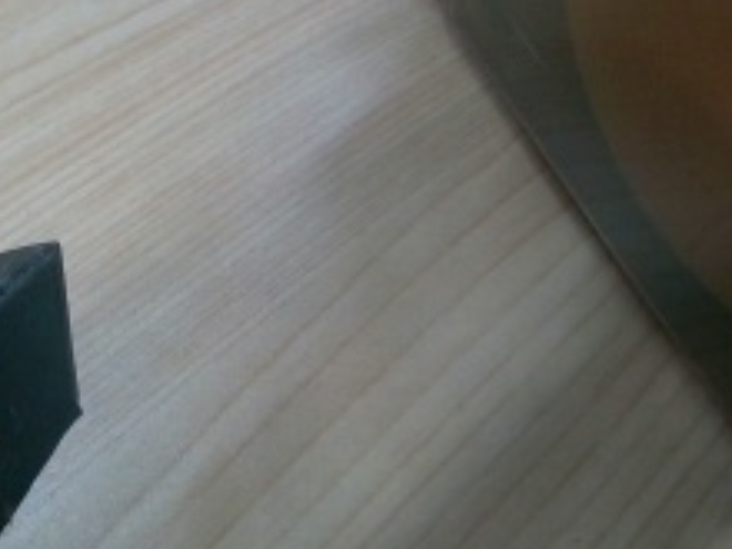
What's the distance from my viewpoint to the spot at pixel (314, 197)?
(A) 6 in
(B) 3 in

A

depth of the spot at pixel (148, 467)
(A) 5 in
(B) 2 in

A

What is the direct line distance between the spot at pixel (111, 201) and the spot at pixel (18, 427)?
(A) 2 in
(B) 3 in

B

